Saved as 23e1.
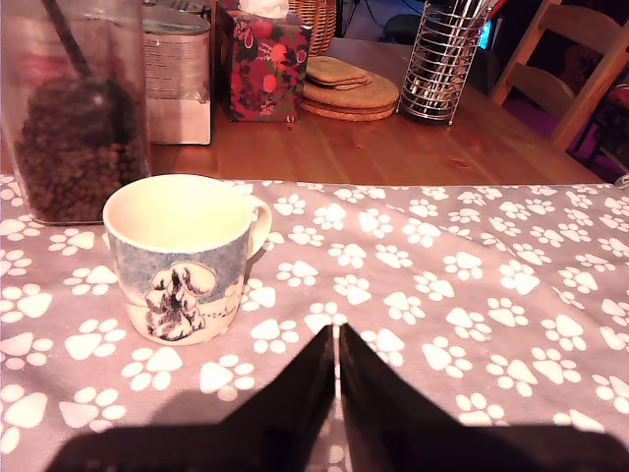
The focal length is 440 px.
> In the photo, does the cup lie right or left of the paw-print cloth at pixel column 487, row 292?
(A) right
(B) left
B
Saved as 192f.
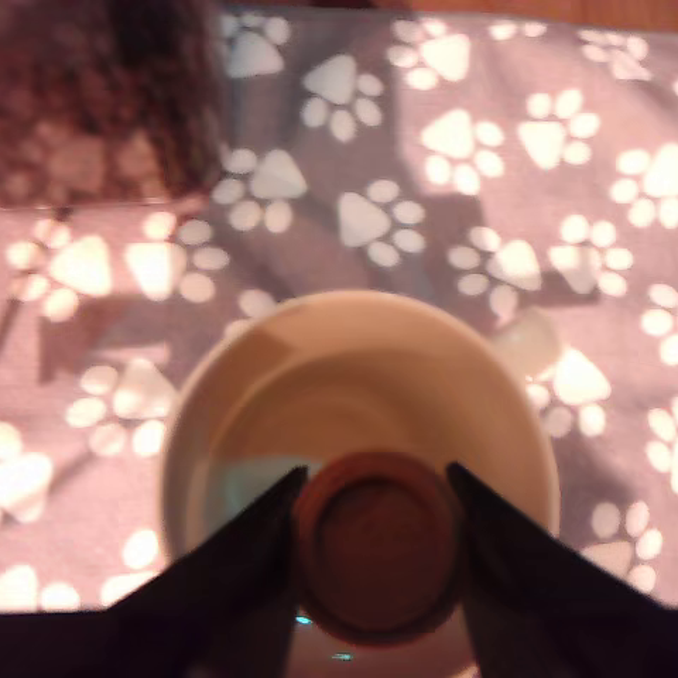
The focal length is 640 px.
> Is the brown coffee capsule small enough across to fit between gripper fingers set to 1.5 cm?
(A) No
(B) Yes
A
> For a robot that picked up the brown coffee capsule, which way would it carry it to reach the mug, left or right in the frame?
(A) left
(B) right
A
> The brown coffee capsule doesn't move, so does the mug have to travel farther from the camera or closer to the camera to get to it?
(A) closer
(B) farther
A
